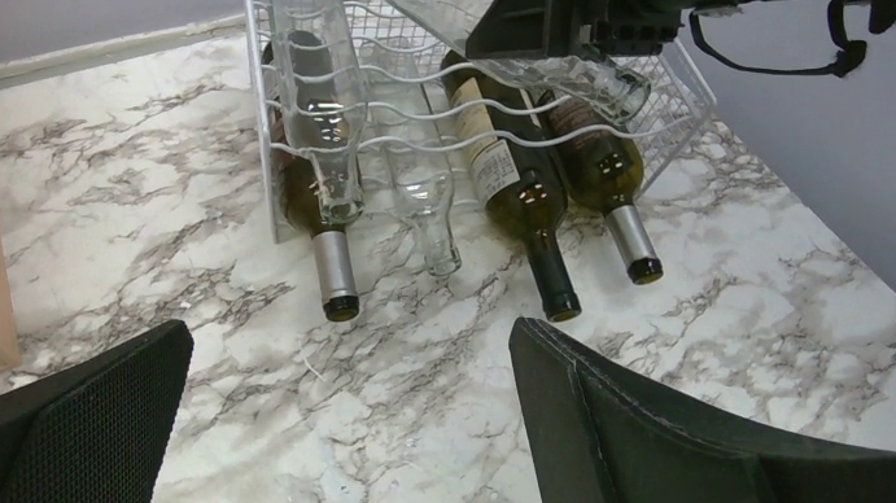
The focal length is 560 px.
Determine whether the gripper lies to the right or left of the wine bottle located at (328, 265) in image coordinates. right
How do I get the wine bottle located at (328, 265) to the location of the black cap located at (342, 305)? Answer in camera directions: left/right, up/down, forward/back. right by 0.5 inches, down by 1.2 inches, back by 0.5 inches
